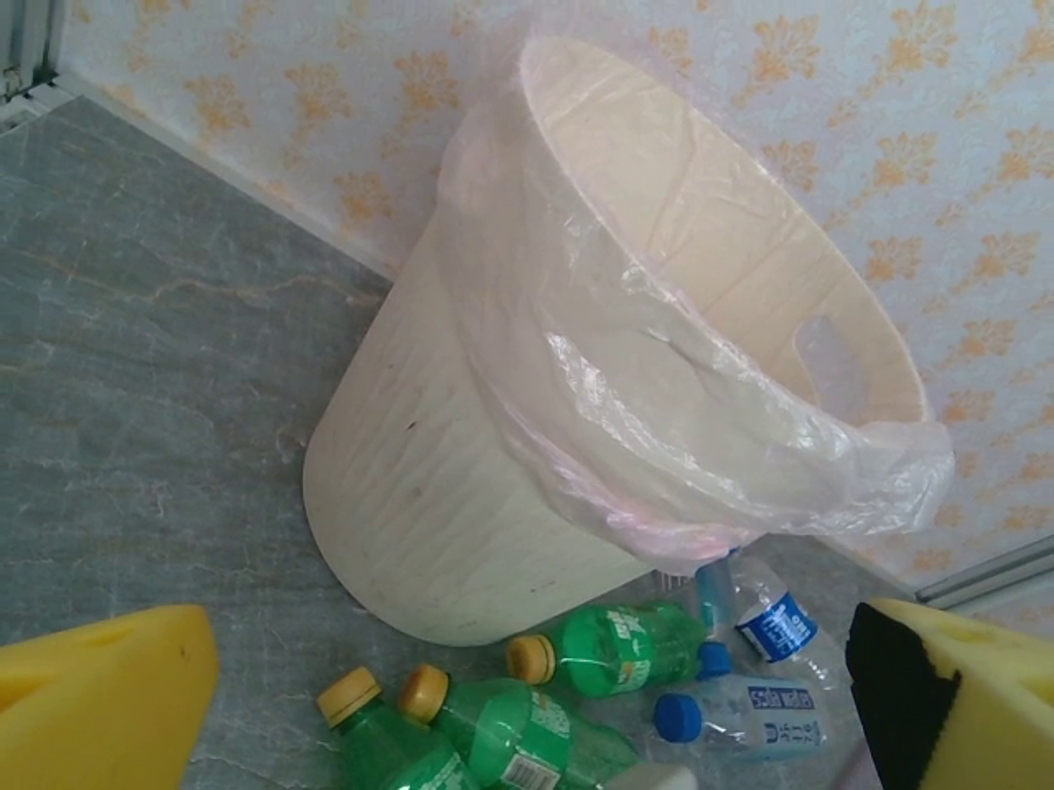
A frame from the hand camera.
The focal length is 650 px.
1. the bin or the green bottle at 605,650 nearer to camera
I'd say the bin.
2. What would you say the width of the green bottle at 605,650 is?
Around 5.8 centimeters, I'd say.
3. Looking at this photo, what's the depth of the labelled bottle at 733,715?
About 46.9 centimeters.
